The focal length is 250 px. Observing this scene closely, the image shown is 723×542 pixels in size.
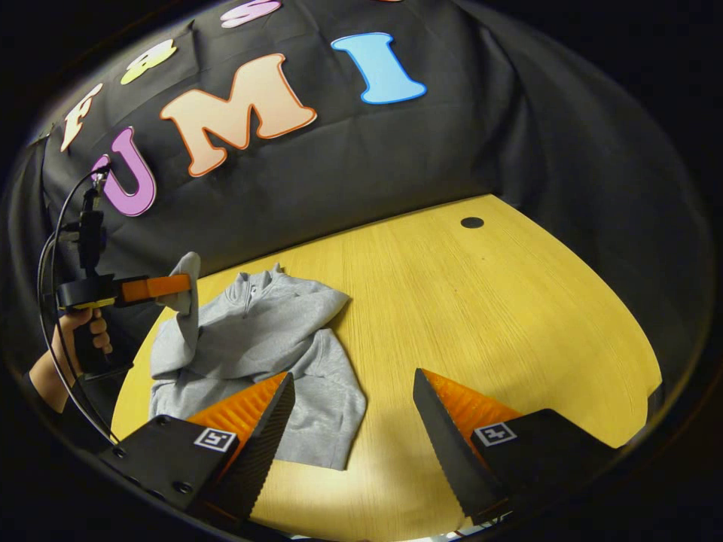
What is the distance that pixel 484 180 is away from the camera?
590 mm

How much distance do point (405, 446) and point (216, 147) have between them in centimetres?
78.2

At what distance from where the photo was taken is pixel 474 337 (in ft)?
0.969

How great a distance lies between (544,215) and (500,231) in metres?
0.370

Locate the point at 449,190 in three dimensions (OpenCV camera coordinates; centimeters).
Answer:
(24.6, -25.5, 61.1)

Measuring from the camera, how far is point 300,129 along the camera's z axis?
48.6 centimetres

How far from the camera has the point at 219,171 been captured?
0.516m

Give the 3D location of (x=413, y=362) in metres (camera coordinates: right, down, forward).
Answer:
(0.070, 0.137, 0.294)

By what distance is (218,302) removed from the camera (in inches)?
20.70

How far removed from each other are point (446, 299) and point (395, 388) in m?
0.179

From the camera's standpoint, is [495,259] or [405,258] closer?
[495,259]

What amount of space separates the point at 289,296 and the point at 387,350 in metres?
0.219

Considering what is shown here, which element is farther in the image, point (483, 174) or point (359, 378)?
point (483, 174)

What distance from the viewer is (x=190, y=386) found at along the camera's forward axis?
0.309 m

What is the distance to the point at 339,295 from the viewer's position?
1.328 ft

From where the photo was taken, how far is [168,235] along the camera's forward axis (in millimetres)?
578

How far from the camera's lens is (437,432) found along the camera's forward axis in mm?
87

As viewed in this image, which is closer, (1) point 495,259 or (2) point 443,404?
(2) point 443,404

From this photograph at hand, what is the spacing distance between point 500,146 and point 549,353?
619mm

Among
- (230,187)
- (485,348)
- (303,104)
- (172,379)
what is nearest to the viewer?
(485,348)

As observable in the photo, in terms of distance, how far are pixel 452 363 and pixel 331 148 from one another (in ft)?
1.873

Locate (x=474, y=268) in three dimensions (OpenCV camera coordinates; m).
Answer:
(0.206, -0.006, 0.408)

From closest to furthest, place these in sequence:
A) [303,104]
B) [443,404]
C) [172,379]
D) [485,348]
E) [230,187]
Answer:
1. [443,404]
2. [485,348]
3. [172,379]
4. [303,104]
5. [230,187]
